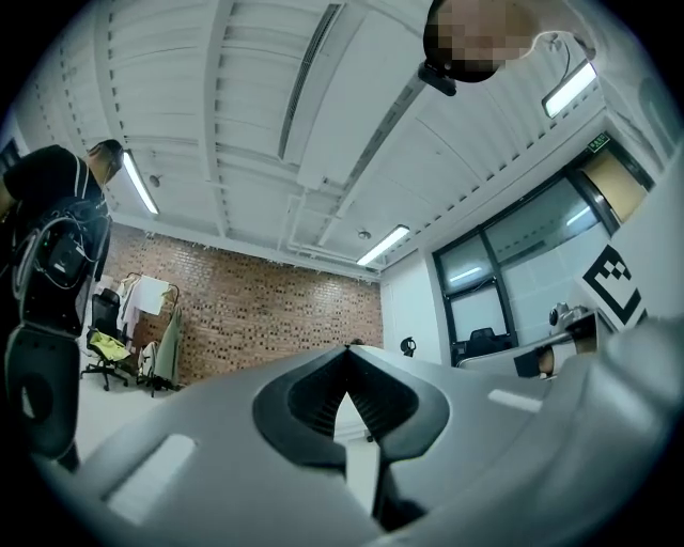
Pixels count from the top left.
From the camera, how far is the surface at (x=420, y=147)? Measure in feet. 4.5 feet, roughly.
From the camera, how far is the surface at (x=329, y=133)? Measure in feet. 3.6 feet, roughly.
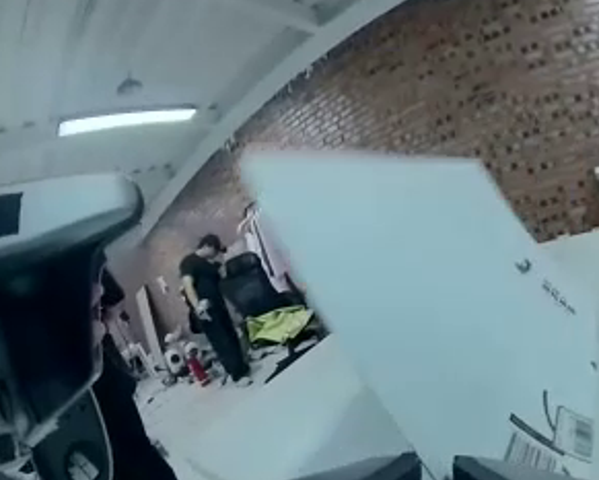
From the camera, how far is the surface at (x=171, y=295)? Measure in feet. 19.9 feet, roughly.
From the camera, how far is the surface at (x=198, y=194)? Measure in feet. 14.4 feet, roughly.
